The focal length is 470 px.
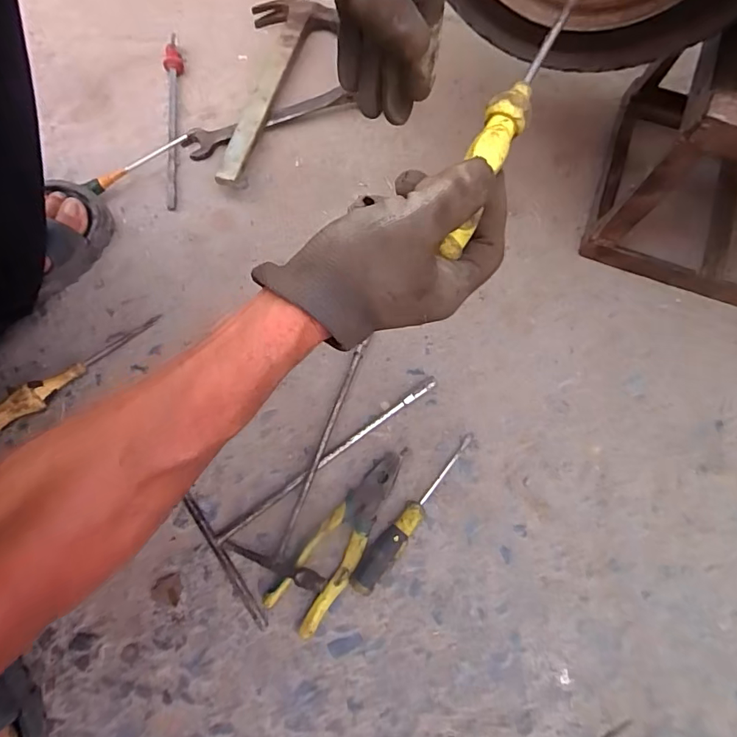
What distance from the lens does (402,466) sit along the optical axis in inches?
19.94

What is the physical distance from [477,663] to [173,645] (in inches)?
11.58

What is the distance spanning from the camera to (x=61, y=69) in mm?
662

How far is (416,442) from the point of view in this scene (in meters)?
0.514

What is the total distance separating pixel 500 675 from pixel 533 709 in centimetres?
4.2

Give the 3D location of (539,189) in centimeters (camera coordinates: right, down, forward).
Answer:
(22.4, -23.4, 61.1)

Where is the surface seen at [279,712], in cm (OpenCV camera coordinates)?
(-8.3, 32.1, 43.8)

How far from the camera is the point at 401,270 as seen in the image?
0.230m

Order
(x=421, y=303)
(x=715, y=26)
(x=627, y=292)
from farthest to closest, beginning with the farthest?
(x=627, y=292) > (x=715, y=26) > (x=421, y=303)

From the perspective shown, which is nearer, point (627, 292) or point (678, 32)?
point (678, 32)

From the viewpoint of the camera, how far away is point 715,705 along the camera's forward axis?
0.449 meters

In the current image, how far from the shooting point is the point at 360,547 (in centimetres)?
46.3

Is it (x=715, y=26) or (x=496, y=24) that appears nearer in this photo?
(x=715, y=26)

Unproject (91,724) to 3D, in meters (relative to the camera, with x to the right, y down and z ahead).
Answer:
(-0.258, 0.332, 0.437)

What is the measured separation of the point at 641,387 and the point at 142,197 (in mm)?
650

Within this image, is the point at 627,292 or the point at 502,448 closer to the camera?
the point at 502,448

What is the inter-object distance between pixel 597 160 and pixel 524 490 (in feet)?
1.473

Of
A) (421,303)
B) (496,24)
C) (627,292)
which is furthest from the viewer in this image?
(627,292)

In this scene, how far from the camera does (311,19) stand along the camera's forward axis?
66.4cm

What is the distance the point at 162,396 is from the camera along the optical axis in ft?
0.797

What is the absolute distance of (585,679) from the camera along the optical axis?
449 mm

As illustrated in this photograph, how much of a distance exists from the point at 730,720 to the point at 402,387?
0.446 metres

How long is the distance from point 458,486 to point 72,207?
1.784 feet
